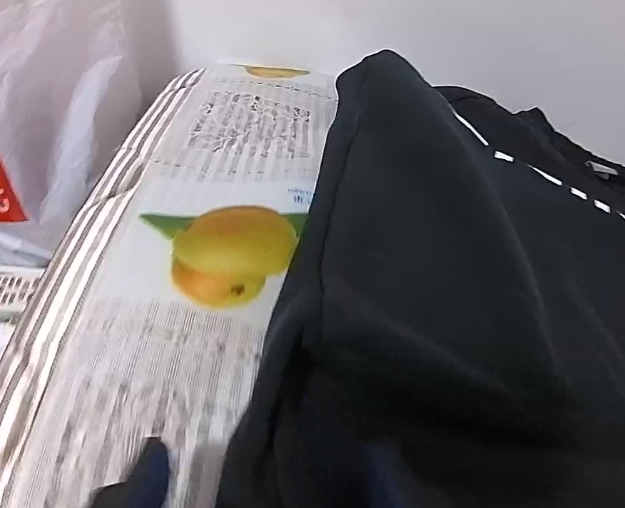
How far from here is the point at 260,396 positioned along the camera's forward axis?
13.1 cm

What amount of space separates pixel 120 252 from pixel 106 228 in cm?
2.0

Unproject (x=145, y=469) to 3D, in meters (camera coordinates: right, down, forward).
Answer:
(-0.040, 0.051, 0.092)

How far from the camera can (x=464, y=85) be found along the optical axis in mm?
392

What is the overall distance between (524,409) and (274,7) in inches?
14.28

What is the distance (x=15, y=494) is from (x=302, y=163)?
0.213 m

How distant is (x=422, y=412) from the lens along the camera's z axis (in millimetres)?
139

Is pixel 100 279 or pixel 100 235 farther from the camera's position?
pixel 100 235

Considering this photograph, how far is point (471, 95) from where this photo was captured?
1.202 feet

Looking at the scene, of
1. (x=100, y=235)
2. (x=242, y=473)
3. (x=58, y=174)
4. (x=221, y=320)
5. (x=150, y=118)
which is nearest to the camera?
(x=242, y=473)

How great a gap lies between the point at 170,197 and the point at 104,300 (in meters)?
0.070

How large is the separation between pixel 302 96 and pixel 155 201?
0.561 feet

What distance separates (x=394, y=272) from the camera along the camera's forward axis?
16.8 centimetres

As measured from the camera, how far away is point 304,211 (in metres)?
0.214

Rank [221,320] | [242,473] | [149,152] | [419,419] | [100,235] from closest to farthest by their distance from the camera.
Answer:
[242,473]
[419,419]
[221,320]
[100,235]
[149,152]

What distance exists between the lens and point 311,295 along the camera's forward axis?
152mm

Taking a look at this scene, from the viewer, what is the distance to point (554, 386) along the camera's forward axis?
5.89 inches

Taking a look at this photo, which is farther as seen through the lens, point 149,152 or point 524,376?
point 149,152

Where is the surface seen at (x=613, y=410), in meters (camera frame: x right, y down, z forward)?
(0.136, 0.061, 0.154)

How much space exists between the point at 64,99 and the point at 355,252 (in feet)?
0.895

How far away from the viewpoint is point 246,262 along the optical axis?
183mm

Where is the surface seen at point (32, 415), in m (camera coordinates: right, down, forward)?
(-0.092, 0.050, 0.117)

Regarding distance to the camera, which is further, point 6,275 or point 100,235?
point 6,275
